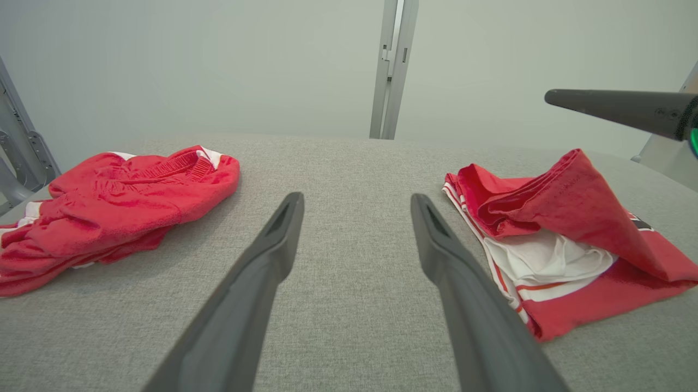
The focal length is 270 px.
Input: Give me the depth of the garment at (572, 207). Answer in a sentence.
Output: The depth at the garment at (572, 207) is 22.5 cm.
Input: Give me the depth of the spot at pixel (291, 123). Answer in a sentence.
Output: The depth at the spot at pixel (291, 123) is 79.5 cm.
Input: Give me the depth of the spot at pixel (101, 44). Answer in a sentence.
Output: The depth at the spot at pixel (101, 44) is 64.6 cm.
Input: Give me the depth of the spot at pixel (333, 214). Answer in a sentence.
Output: The depth at the spot at pixel (333, 214) is 29.2 cm.
Input: Give me the depth of the spot at pixel (503, 19). Answer in a sentence.
Output: The depth at the spot at pixel (503, 19) is 67.1 cm.
Input: Give me the depth of the spot at pixel (489, 264). Answer in a sentence.
Output: The depth at the spot at pixel (489, 264) is 24.9 cm.
Input: how far is the garment at (572, 207) from the spot at pixel (68, 245) in real life
Answer in a sentence.
Output: Taking depth into account, the spot at pixel (68, 245) and the garment at (572, 207) are 39.7 cm apart.
Input: Say the depth of the spot at pixel (109, 289). Answer in a sentence.
Output: The picture puts the spot at pixel (109, 289) at a depth of 20.5 cm.
